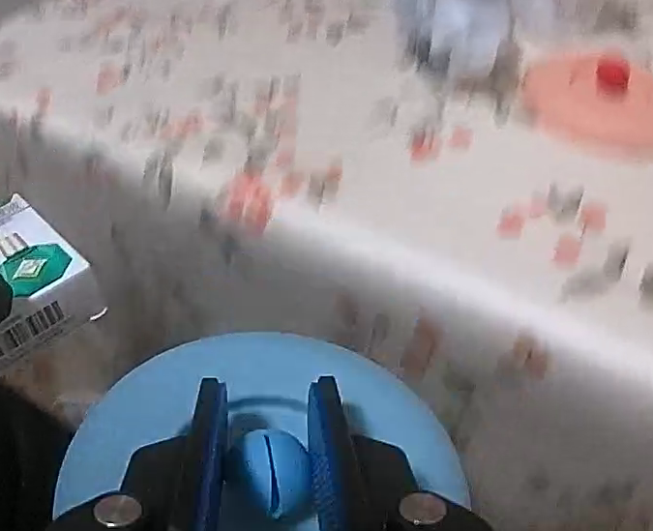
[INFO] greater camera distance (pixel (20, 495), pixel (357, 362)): pixel (20, 495)
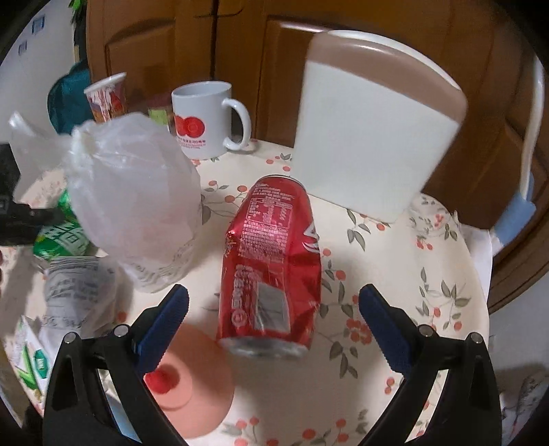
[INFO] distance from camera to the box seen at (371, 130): 16.0 cm
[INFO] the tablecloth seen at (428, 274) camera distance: 19.1 cm
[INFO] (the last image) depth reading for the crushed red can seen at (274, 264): 13.6 cm
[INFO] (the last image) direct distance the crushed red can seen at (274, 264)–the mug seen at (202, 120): 20.3 cm
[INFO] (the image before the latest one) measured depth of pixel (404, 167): 25.7 cm
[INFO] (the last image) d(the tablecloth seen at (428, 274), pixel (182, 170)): 26.0 cm
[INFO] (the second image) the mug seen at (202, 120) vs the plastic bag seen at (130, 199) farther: the mug
